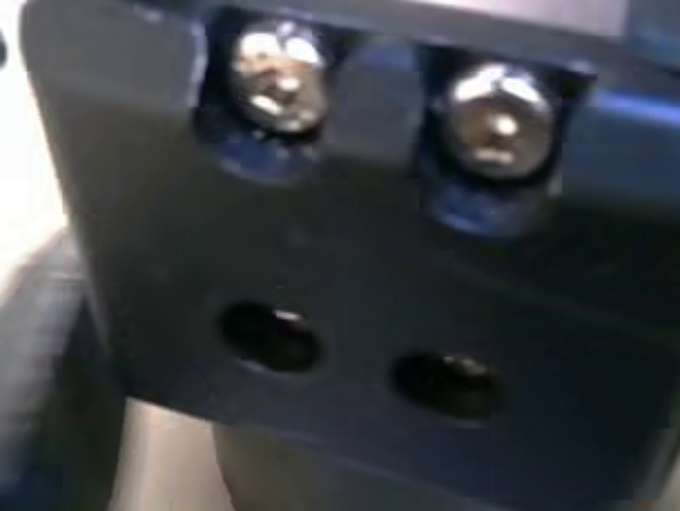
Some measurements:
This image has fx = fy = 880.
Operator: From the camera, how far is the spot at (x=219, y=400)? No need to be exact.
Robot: 64 mm.
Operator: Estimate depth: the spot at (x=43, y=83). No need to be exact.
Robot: 51 mm.
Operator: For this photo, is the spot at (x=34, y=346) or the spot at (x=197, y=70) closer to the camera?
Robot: The spot at (x=197, y=70).
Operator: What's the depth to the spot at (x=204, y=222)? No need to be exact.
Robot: 54 mm.
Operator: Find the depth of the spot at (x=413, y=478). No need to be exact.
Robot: 63 mm.
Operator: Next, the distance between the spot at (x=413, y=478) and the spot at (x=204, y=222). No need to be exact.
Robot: 25 mm.
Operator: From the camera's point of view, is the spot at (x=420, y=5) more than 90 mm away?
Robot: No.
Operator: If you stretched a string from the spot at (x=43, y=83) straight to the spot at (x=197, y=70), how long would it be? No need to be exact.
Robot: 10 mm.
